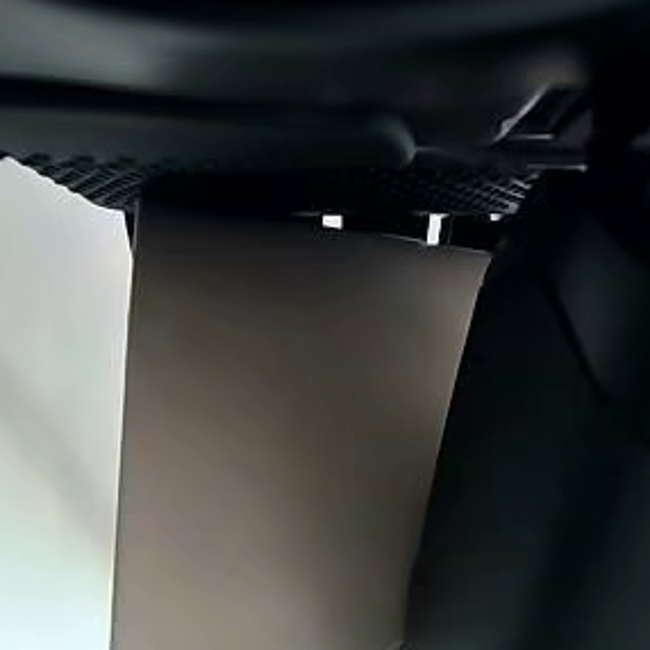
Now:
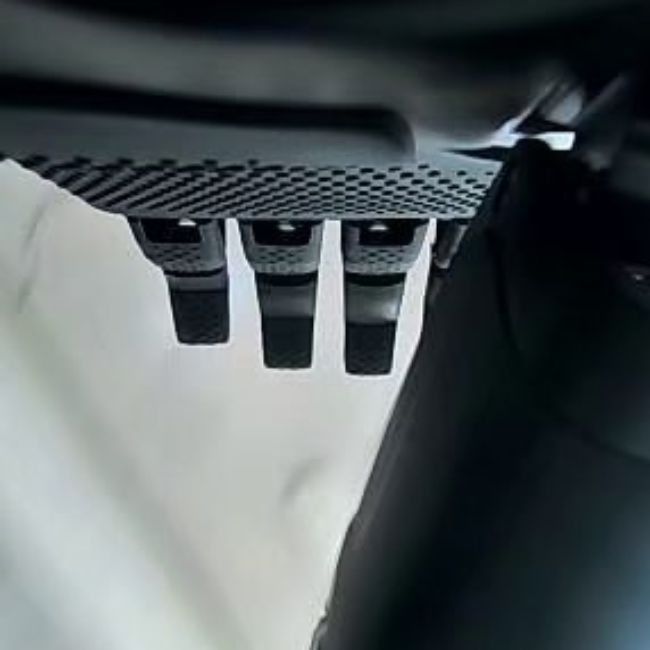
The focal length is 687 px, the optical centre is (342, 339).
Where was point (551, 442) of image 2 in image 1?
on the gripper
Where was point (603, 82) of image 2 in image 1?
on the gripper
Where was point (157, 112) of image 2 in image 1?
on the gripper
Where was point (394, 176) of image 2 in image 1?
on the gripper
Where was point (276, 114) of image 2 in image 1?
on the gripper
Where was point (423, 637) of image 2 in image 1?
on the gripper
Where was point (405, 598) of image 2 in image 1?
on the gripper
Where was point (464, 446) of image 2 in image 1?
on the gripper
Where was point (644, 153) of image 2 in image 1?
on the gripper
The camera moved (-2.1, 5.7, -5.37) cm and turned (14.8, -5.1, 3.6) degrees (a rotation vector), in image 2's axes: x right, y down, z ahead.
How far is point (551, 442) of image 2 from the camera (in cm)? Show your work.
In image 1: it moves with the camera, so can't triangulate
Estimated depth ≈ 7.0 cm
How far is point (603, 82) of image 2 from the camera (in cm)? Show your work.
In image 1: it moves with the camera, so can't triangulate
Estimated depth ≈ 5.6 cm
